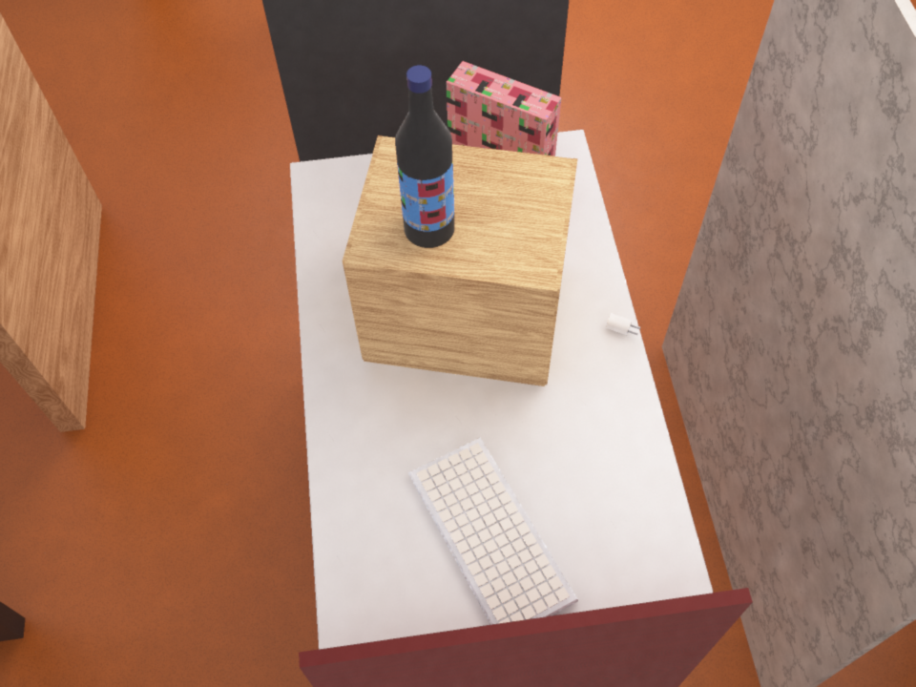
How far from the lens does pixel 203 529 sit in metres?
2.461

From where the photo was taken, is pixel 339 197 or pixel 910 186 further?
pixel 339 197

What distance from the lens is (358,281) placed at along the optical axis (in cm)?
141.3

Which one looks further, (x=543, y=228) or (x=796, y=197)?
(x=796, y=197)

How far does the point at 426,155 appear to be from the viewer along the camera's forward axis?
122.7 cm

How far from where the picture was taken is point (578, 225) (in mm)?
1768

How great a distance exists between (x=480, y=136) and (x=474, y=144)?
0.089ft

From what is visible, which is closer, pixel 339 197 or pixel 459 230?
pixel 459 230

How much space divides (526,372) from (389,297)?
277 mm

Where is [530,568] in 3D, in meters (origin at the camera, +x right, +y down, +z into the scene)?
(0.109, 0.336, 1.413)

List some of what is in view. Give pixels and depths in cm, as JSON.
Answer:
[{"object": "bottle", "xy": [425, 167], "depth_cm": 124.2}]

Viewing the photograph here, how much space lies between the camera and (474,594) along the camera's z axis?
140.6cm

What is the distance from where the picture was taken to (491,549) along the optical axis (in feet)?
4.691

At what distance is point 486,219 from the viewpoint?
1.417 m

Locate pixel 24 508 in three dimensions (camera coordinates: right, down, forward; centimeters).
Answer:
(-114.6, 43.5, 250.0)

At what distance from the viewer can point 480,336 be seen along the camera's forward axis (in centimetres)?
148.9

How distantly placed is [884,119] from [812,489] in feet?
2.413

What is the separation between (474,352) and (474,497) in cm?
23.4
